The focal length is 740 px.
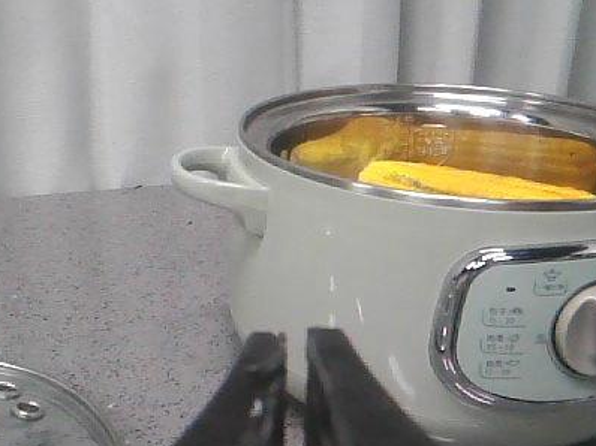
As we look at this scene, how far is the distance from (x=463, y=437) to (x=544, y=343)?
60 millimetres

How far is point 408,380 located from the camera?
1.060 ft

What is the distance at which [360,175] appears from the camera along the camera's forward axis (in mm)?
480

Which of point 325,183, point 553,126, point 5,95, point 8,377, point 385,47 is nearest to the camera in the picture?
point 325,183

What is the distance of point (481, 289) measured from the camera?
11.69 inches

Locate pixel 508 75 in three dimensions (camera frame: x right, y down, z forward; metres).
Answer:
(0.229, -0.161, 0.804)

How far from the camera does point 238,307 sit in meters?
0.395

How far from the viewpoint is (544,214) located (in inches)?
11.62

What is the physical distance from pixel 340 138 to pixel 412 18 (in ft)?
1.065

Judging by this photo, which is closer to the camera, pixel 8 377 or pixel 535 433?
pixel 535 433

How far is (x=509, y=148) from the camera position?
482 mm

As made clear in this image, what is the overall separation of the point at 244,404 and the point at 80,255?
0.504 meters

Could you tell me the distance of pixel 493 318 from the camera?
0.299 meters

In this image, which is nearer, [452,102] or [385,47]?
[452,102]

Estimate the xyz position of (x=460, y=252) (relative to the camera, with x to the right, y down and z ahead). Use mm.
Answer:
(65, 12, 298)

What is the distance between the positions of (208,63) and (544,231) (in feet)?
1.428

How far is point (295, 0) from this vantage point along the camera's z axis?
27.09 inches

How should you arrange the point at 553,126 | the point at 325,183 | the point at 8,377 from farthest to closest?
the point at 553,126, the point at 8,377, the point at 325,183

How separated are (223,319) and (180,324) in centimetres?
2.8

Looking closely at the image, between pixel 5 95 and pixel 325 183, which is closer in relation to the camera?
pixel 325 183

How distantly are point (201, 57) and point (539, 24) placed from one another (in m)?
0.370

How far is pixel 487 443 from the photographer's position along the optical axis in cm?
33.3

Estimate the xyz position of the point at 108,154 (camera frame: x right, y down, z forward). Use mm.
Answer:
(-178, -64, 690)
